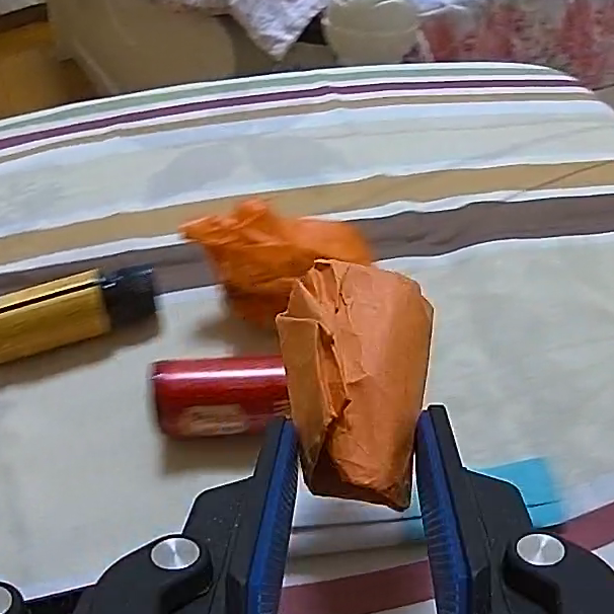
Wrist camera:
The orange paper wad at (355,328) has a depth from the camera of 13 centimeters.
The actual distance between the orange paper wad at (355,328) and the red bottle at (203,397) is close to 7 centimeters.
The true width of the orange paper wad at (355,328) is 3 centimeters.
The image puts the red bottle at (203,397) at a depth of 17 centimeters.
